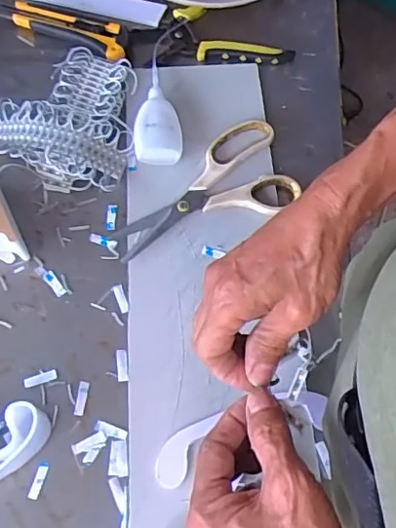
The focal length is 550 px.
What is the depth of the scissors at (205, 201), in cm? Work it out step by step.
Opposite edges: (120, 260), (292, 179)
Actual span parallel to the image plane ≈ 17.7 cm
Apparent span = √((292 − 120)² + (260 − 179)²) = 190 px
Distance from the camera = focal length × actual span ÷ apparent span = 550 × 17.7 ÷ 190 = 51.2 cm
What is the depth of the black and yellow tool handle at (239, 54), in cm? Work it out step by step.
Opposite edges: (196, 50), (295, 54)
Actual span parallel to the image plane ≈ 10.6 cm
Apparent span = √((295 − 196)² + (54 − 50)²) = 99 px
Distance from the camera = focal length × actual span ÷ apparent span = 550 × 10.6 ÷ 99 = 58.9 cm
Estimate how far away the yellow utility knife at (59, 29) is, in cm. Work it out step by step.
Opposite edges: (10, 12), (125, 52)
Actual span parallel to the image plane ≈ 13.1 cm
Apparent span = √((125 − 10)² + (52 − 12)²) = 122 px
Distance from the camera = focal length × actual span ÷ apparent span = 550 × 13.1 ÷ 122 = 59.1 cm
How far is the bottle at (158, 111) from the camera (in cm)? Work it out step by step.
Opposite edges: (170, 26), (170, 165)
Actual span parallel to the image plane ≈ 14.1 cm
Apparent span = 165 − 26 = 139 px
Distance from the camera = focal length × actual span ÷ apparent span = 550 × 14.1 ÷ 139 = 55.8 cm
